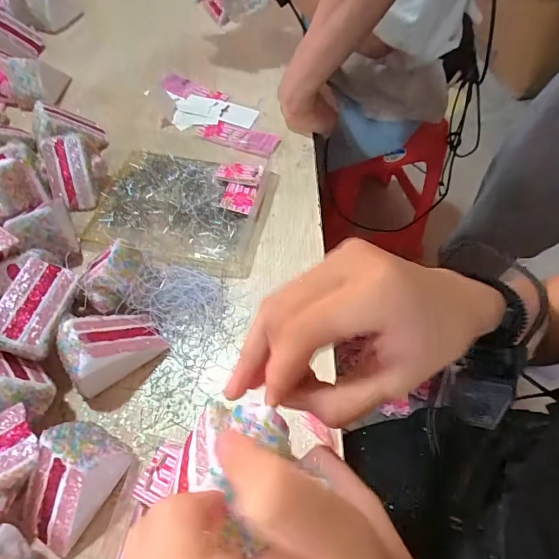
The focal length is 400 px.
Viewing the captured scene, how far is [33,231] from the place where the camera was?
1.386ft

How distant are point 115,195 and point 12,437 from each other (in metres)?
0.30

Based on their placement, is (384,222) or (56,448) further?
(384,222)

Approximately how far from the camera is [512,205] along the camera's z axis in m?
0.64

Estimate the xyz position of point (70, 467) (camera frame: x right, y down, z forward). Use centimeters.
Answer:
(-15.0, 13.5, 29.1)

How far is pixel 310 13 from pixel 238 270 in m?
0.42

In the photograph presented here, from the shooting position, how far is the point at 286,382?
6.98 inches

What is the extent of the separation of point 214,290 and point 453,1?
571mm

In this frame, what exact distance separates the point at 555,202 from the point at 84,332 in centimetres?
63.8

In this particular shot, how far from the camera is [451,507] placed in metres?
0.34

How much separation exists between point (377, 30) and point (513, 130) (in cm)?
26.4

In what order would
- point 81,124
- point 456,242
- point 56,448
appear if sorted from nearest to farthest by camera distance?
1. point 56,448
2. point 81,124
3. point 456,242

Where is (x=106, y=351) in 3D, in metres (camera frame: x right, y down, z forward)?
(-0.154, 0.064, 0.359)

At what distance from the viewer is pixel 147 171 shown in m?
0.53

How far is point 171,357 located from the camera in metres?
0.40

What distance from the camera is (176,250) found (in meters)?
0.47

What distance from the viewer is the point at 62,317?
0.38 meters

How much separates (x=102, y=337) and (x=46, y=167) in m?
0.26

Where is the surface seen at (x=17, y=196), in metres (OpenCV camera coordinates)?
(-0.283, -0.090, 0.435)

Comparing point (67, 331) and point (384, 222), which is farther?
point (384, 222)

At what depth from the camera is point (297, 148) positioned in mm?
553

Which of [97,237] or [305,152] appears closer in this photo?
[97,237]

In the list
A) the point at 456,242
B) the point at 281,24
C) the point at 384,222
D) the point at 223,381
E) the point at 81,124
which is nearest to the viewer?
the point at 223,381
